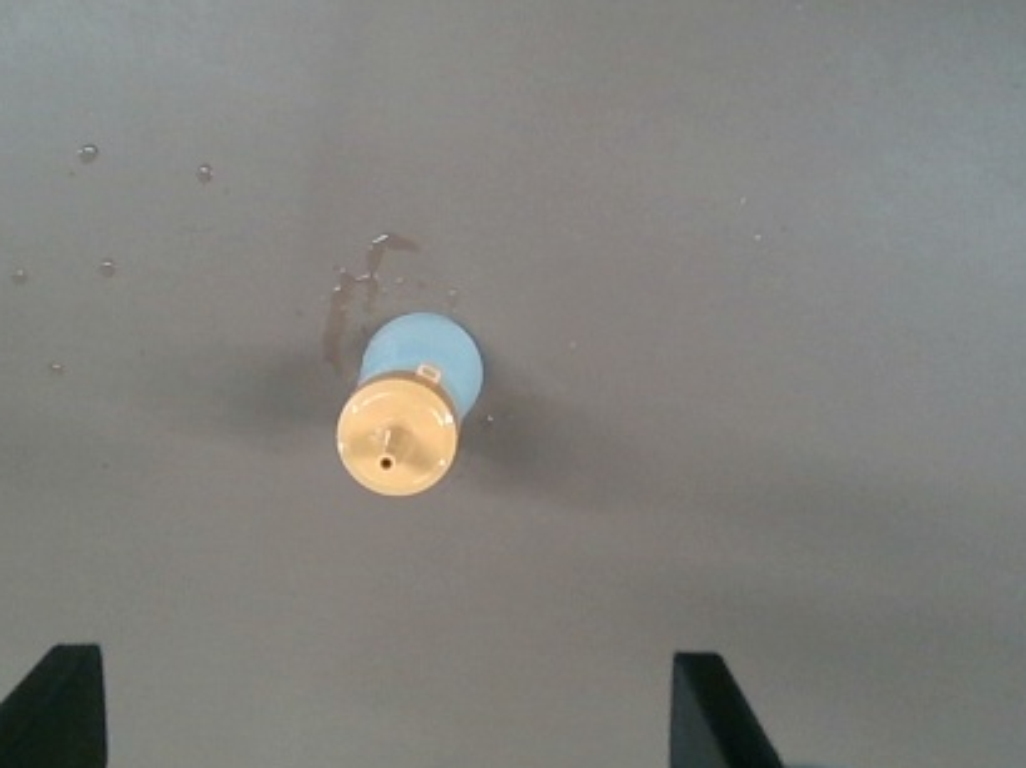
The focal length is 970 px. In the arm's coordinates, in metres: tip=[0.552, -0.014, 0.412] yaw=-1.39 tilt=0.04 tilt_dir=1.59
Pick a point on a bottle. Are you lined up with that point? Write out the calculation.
Bottle: at (406, 411)
Going straight down, the gripper lands at: (461, 350)
Error right in the picture ~ -0.020 m
Error up in the picture ~ -0.009 m
Picture right, in the arm's axes = (cos(yaw), sin(yaw)) = (cos(-1.39), sin(-1.39)) = (0.180, -0.984)
Picture up, in the arm's axes = (-sin(yaw), cos(yaw)) = (0.984, 0.180)
Move = error right * picture right + error up * picture up = -0.020 * (0.180, -0.984) + (-0.009) * (0.984, 0.180) = (-0.012, 0.018) m
Target = tip + move = (0.552, -0.014) + (-0.012, 0.018) = (0.540, 0.004) m
Length of the move = sqrt((-0.012)**2 + 0.018**2) = 0.022 m
Lined up (within 0.02 m)? 0.022 >= 0.02, so no
